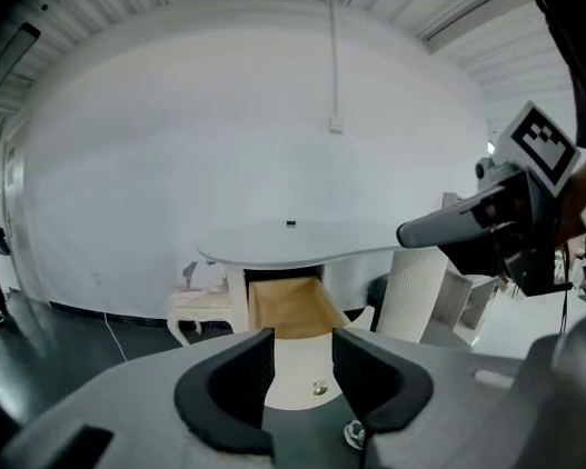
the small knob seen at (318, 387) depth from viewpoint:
23 centimetres.
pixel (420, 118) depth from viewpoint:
95 centimetres.
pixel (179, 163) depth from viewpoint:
82 centimetres.
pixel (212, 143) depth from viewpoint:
83 centimetres.
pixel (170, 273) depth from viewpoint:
93 centimetres.
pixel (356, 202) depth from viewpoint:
100 centimetres.
